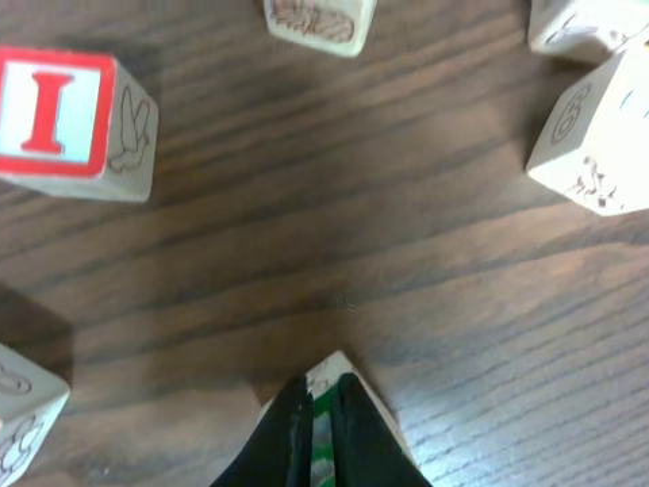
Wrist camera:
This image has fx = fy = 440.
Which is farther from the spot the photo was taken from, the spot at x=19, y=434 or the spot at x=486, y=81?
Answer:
The spot at x=486, y=81.
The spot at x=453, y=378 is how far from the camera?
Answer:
5.1 inches.
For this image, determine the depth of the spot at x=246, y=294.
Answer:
5.0 inches.
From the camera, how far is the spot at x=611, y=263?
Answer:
5.2 inches.
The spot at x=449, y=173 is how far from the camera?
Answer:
5.2 inches.
